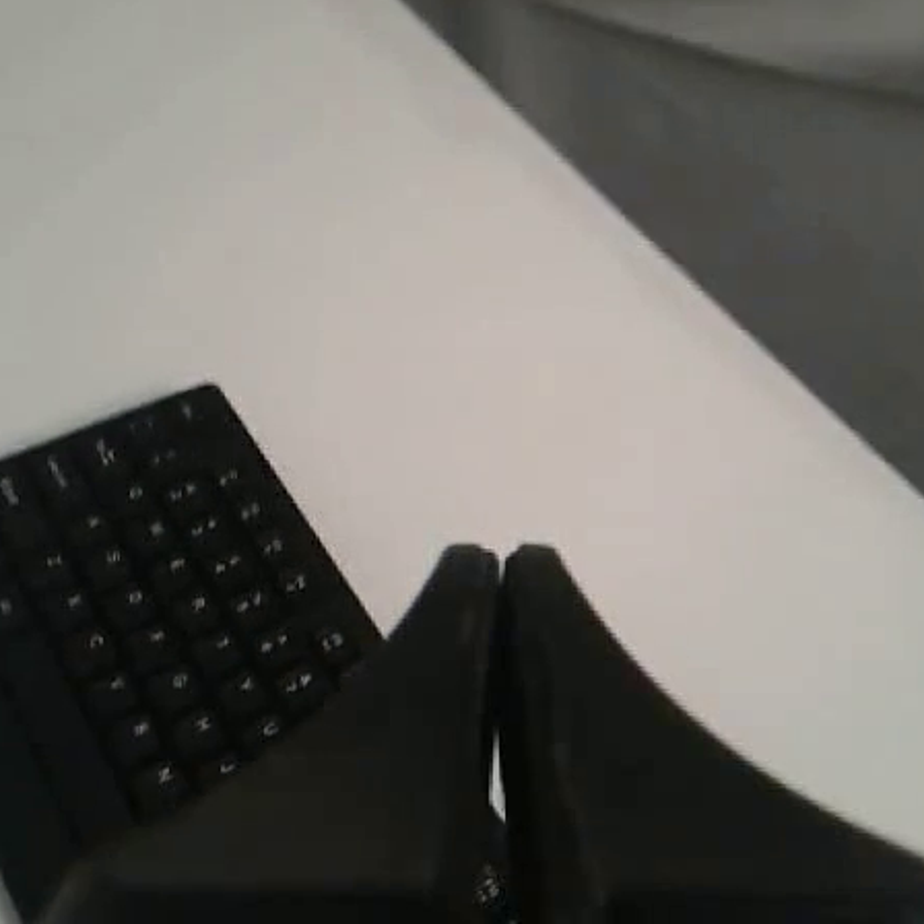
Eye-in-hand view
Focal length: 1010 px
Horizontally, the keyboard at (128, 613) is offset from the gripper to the left.
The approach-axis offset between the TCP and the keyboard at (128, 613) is 23.2 cm.
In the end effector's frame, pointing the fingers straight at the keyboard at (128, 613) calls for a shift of 13.4 cm left and 14.0 cm down.
